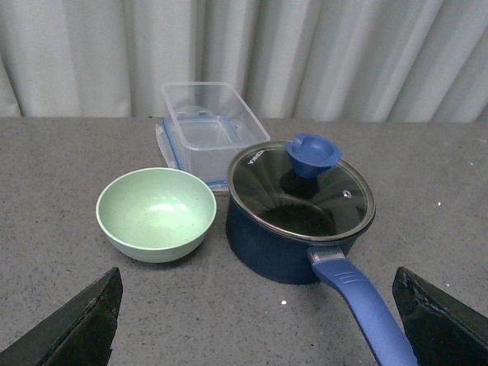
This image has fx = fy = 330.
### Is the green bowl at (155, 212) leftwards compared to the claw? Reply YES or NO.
YES

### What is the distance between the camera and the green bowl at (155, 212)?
16.8 in

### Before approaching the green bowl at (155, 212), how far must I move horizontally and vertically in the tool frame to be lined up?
left 3.9 in, then down 6.1 in

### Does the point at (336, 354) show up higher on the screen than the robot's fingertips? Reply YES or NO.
NO

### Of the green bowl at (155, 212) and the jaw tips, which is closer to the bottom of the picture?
the jaw tips

